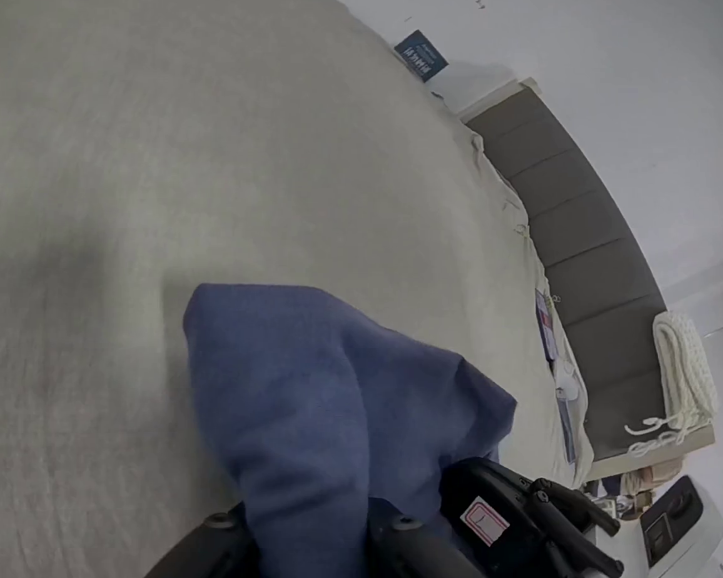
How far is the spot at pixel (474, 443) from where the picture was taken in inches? The camera is 6.5 inches from the spot at pixel (474, 443).
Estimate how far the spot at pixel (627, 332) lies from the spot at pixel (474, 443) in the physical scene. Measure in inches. Straight line: 29.9 inches.
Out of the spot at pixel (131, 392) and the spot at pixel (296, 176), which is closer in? Should be the spot at pixel (131, 392).
